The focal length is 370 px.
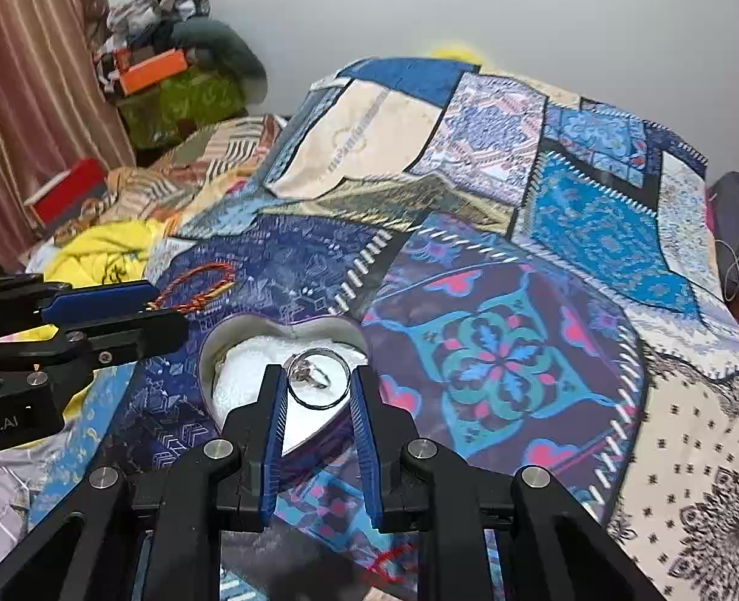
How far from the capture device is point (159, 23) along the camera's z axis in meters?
1.028

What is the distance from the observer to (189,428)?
0.200 meters

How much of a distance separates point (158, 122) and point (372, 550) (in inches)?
66.11

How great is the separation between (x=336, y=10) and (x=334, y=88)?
926 millimetres

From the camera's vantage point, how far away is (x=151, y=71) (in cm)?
107.7

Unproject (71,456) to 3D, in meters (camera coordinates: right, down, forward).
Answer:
(-0.238, 0.135, 0.216)

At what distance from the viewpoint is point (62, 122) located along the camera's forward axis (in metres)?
1.135

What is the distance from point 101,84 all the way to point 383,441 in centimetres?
193.9

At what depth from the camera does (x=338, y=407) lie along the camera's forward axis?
0.600 feet

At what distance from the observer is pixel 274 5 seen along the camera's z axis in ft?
3.815

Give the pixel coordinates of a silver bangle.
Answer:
[318, 379]

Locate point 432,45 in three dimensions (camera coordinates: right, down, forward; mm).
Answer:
(263, -905, 1117)

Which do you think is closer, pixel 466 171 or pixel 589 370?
pixel 589 370

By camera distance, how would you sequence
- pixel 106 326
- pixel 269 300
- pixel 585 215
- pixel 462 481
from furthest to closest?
pixel 585 215, pixel 269 300, pixel 106 326, pixel 462 481

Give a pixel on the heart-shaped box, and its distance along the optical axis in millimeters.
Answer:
(222,346), 211 millimeters

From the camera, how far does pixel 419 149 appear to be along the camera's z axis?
1.740ft

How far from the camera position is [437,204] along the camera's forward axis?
0.336 m

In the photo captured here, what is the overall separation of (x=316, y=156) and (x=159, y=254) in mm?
260

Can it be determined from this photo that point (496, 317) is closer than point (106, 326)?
No

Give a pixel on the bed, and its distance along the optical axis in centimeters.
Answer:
(506, 358), 21.2 centimeters
